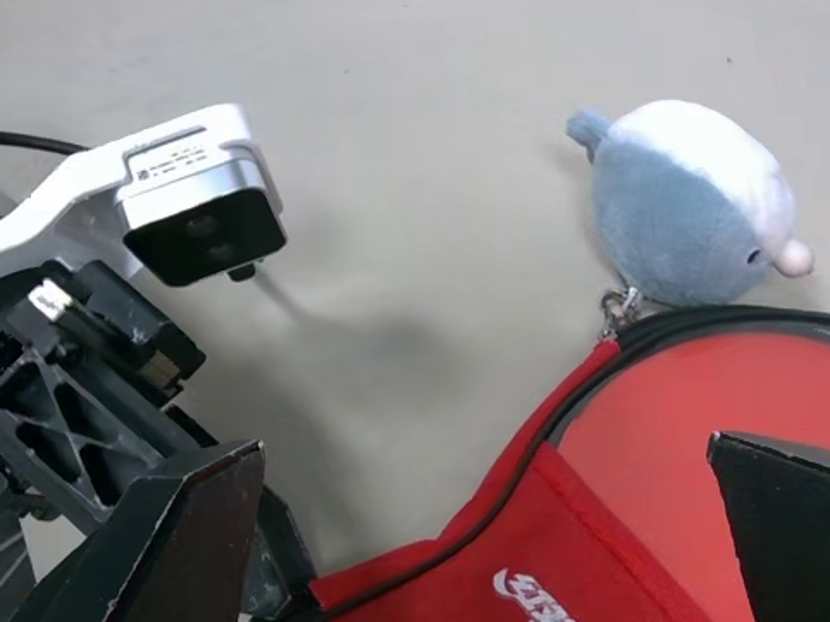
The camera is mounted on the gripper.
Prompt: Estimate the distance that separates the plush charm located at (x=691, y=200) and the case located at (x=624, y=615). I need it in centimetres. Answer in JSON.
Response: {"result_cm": 12.9}

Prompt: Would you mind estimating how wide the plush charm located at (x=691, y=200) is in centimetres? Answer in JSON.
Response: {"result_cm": 6.3}

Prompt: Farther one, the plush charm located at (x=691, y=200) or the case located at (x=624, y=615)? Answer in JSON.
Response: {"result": "plush charm"}

